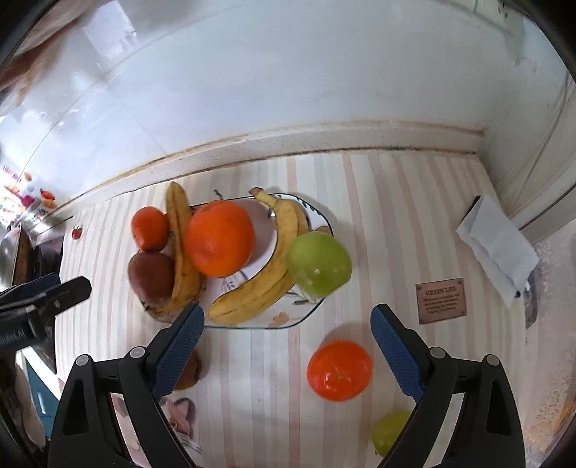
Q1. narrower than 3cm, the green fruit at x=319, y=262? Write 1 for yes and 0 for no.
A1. 0

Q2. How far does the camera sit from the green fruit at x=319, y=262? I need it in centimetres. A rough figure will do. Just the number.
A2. 18

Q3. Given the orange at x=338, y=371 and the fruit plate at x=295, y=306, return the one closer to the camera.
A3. orange

